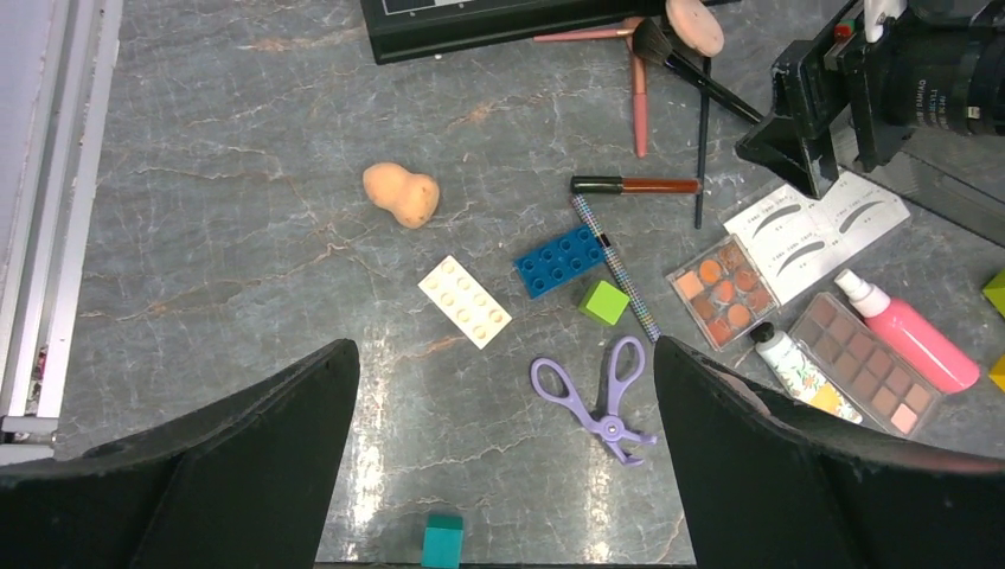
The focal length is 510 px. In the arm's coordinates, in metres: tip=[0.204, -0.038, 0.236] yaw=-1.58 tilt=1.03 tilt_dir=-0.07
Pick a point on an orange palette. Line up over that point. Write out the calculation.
Orange palette: pixel (721, 287)
Spot straight below the gripper: (473, 355)
Gap right in the picture ~ 0.193 m
Gap up in the picture ~ 0.051 m
Picture right, in the arm's axes = (cos(yaw), sin(yaw)) = (cos(-1.58), sin(-1.58)) = (-0.009, -1.000)
Picture up, in the arm's axes = (-sin(yaw), cos(yaw)) = (1.000, -0.009)
Move = gap right * picture right + gap up * picture up = 0.193 * (-0.009, -1.000) + 0.051 * (1.000, -0.009) = (0.049, -0.193) m
Goal = tip + move = (0.204, -0.038) + (0.049, -0.193) = (0.253, -0.231) m
Distance to move = sqrt(0.049**2 + (-0.193)**2) = 0.199 m
Lined up already (within 0.02 m)? 0.199 >= 0.02, so no
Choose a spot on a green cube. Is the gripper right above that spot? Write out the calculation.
Green cube: pixel (605, 301)
Spot straight below the gripper: (473, 355)
Gap right in the picture ~ 0.093 m
Gap up in the picture ~ 0.038 m
Picture right, in the arm's axes = (cos(yaw), sin(yaw)) = (cos(-1.58), sin(-1.58)) = (-0.009, -1.000)
Picture up, in the arm's axes = (-sin(yaw), cos(yaw)) = (1.000, -0.009)
Move = gap right * picture right + gap up * picture up = 0.093 * (-0.009, -1.000) + 0.038 * (1.000, -0.009) = (0.037, -0.093) m
Goal = tip + move = (0.204, -0.038) + (0.037, -0.093) = (0.241, -0.131) m
Distance to move = sqrt(0.037**2 + (-0.093)**2) = 0.100 m
Lined up (within 0.02 m)? 0.100 >= 0.02, so no
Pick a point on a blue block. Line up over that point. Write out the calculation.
Blue block: pixel (570, 255)
Spot straight below the gripper: (473, 355)
Gap right in the picture ~ 0.072 m
Gap up in the picture ~ 0.074 m
Picture right, in the arm's axes = (cos(yaw), sin(yaw)) = (cos(-1.58), sin(-1.58)) = (-0.009, -1.000)
Picture up, in the arm's axes = (-sin(yaw), cos(yaw)) = (1.000, -0.009)
Move = gap right * picture right + gap up * picture up = 0.072 * (-0.009, -1.000) + 0.074 * (1.000, -0.009) = (0.073, -0.073) m
Goal = tip + move = (0.204, -0.038) + (0.073, -0.073) = (0.277, -0.111) m
Distance to move = sqrt(0.073**2 + (-0.073)**2) = 0.103 m
Lined up already (within 0.02 m)? 0.103 >= 0.02, so no
